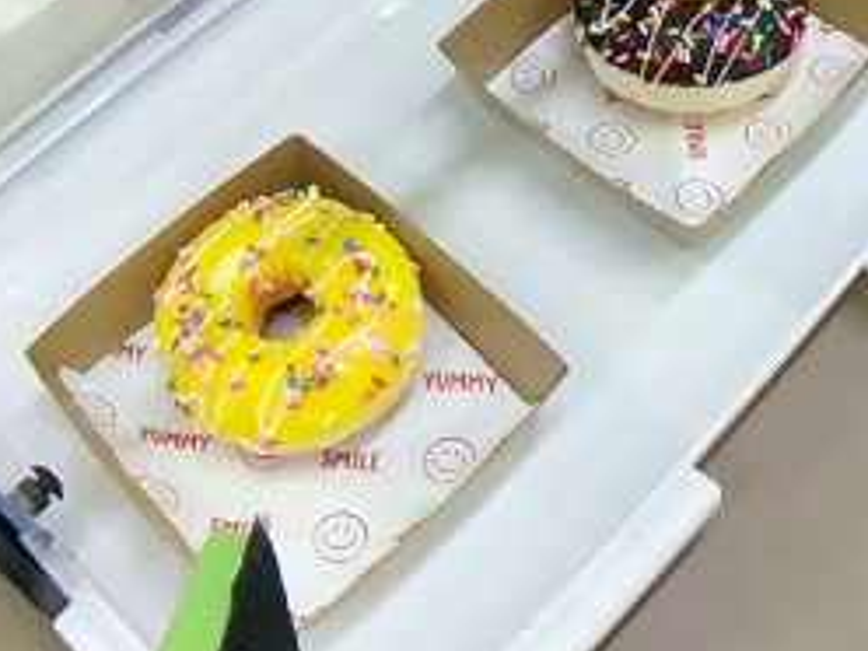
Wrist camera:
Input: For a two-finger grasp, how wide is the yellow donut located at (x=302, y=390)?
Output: I'd put it at 9.1 cm.
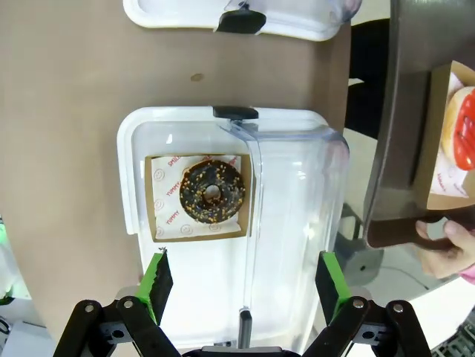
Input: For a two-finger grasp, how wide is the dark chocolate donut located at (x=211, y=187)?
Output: I'd put it at 9.1 cm.
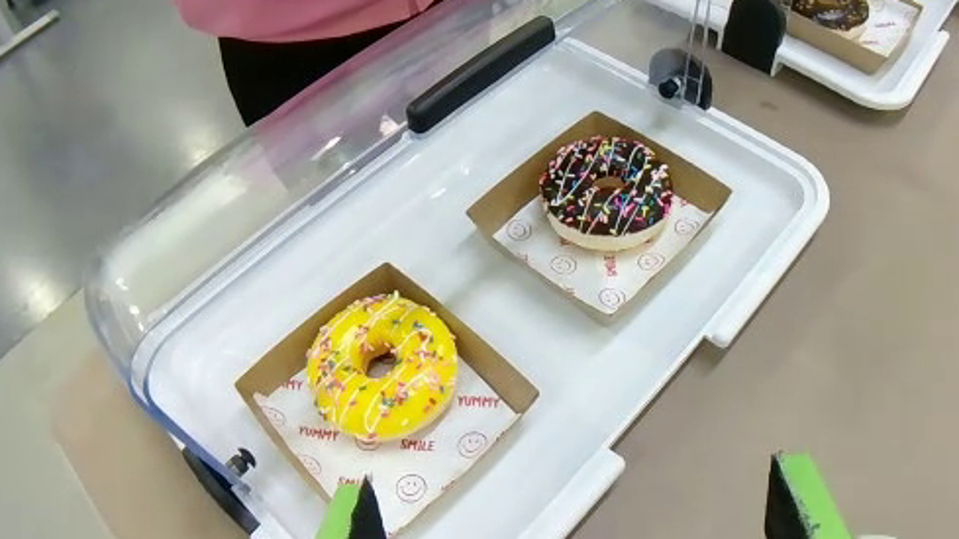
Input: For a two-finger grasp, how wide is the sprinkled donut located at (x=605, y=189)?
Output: I'd put it at 9.1 cm.
